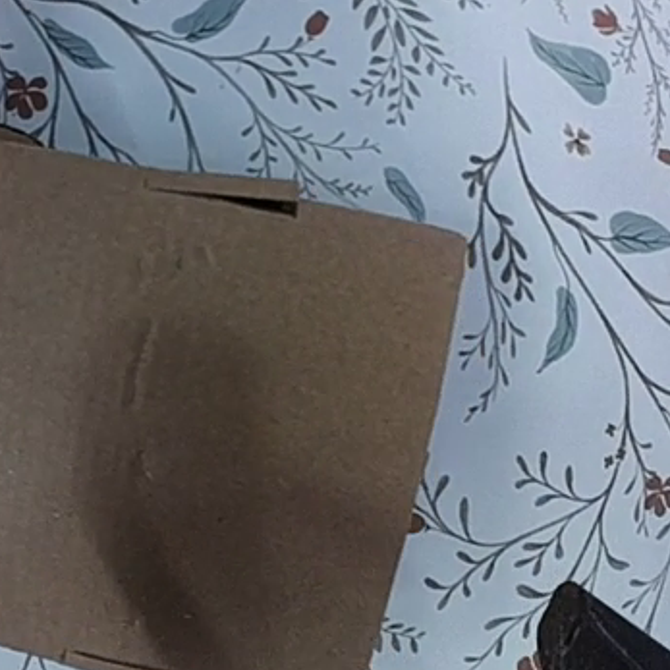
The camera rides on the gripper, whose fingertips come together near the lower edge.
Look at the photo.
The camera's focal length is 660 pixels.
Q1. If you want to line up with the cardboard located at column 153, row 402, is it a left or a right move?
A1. For the cardboard located at column 153, row 402, it's left.

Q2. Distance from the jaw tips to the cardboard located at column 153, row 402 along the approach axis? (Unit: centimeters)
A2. Estimated 4.5 cm.

